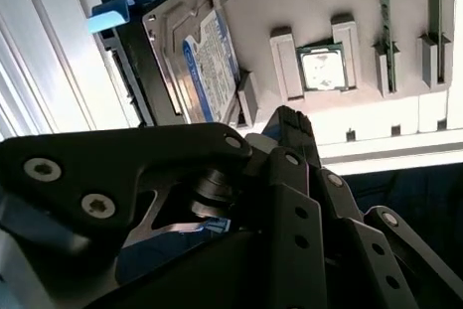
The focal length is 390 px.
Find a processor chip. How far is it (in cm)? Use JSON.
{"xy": [323, 67], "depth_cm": 31.0}
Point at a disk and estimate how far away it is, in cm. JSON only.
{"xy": [195, 59], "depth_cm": 21.6}
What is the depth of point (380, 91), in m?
0.317
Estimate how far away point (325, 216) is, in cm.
11.3
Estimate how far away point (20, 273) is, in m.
0.070
